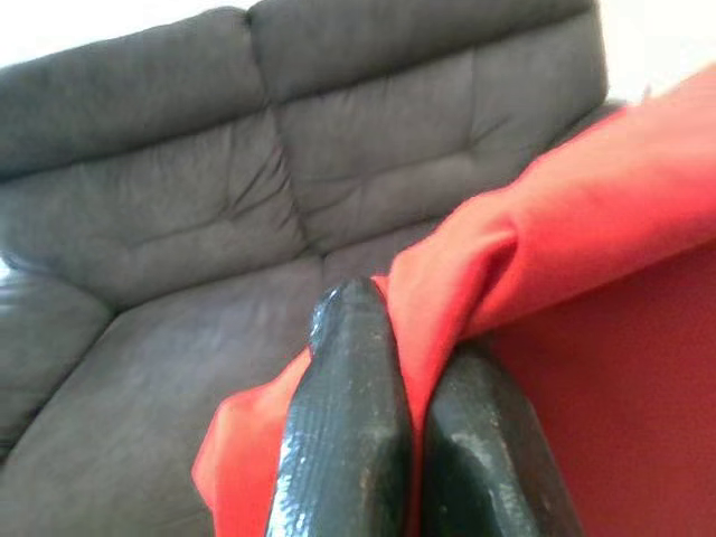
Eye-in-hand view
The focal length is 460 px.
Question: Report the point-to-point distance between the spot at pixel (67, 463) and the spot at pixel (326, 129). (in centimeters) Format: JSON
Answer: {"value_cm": 68.9}

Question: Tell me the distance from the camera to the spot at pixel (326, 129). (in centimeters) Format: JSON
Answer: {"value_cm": 90.5}

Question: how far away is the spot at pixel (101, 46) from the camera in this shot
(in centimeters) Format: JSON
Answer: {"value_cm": 87.0}

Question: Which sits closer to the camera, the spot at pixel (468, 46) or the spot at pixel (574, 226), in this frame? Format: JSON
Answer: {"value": "spot at pixel (574, 226)"}

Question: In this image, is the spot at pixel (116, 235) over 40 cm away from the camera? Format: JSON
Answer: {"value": true}

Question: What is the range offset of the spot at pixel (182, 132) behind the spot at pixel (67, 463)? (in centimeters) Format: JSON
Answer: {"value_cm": 32.6}

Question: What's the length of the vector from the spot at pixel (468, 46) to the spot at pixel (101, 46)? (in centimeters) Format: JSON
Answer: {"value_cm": 70.4}

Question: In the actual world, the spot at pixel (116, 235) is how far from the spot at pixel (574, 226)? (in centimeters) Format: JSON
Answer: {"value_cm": 100.9}

